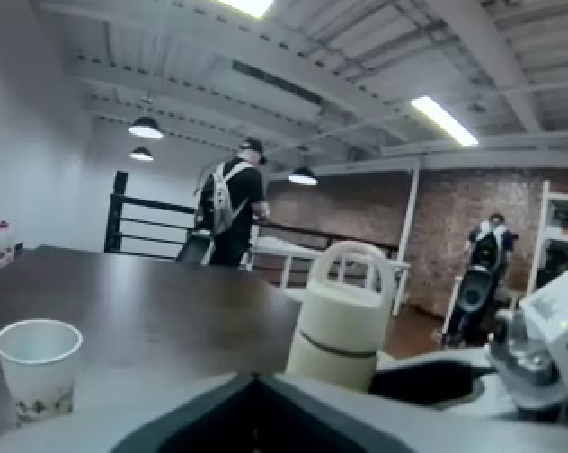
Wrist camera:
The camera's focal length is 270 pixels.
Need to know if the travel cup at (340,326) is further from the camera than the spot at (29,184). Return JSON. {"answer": false}
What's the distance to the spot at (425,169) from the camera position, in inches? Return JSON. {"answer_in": 164.4}
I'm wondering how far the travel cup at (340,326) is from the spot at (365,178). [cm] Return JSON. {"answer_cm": 522.8}
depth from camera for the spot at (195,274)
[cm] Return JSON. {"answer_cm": 86.0}
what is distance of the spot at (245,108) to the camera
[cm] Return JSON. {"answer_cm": 428.7}
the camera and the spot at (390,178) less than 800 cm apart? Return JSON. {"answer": true}
